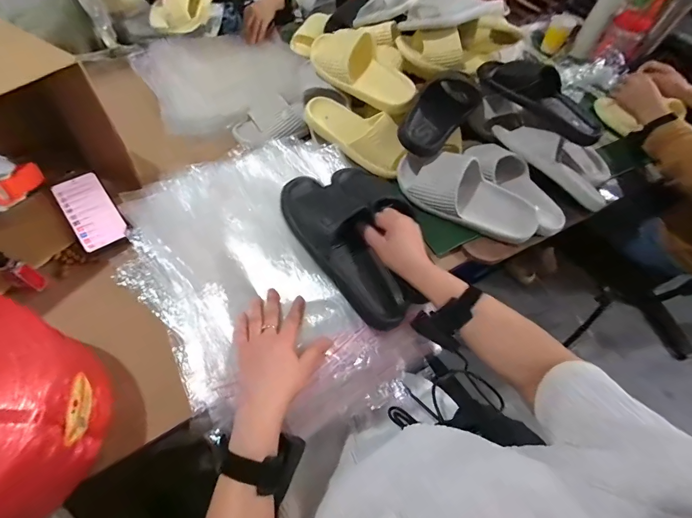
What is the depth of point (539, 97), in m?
0.637
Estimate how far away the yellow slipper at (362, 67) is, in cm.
68.4
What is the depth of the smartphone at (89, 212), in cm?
58.9
